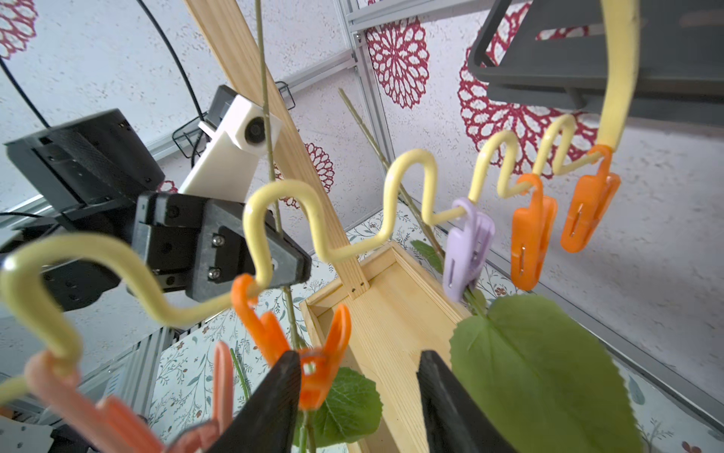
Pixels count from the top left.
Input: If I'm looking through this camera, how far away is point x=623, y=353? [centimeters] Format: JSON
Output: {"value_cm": 35}
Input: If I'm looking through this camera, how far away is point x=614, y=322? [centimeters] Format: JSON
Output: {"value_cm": 38}
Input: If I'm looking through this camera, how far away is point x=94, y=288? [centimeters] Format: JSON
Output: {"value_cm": 21}
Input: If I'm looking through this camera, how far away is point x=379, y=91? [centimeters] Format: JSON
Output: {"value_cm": 63}
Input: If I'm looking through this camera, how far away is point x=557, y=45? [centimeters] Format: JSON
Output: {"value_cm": 21}
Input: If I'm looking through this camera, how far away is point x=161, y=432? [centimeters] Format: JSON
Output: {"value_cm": 47}
